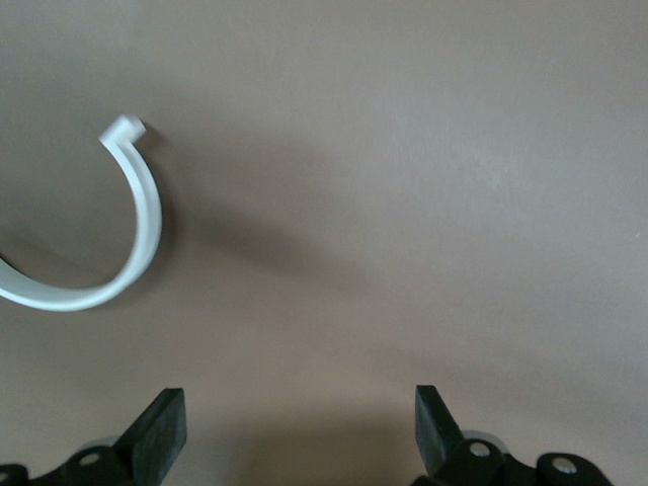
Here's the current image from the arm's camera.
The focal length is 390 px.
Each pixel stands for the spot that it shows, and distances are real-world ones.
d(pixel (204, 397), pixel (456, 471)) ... 12.4in
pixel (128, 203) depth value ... 12.3in
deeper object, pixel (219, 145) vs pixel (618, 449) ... Pixel (618, 449)
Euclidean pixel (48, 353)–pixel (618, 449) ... 21.5in
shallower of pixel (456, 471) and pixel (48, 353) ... Pixel (456, 471)
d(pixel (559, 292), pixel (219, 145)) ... 12.2in
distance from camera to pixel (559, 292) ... 13.3in
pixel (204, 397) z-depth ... 14.2in
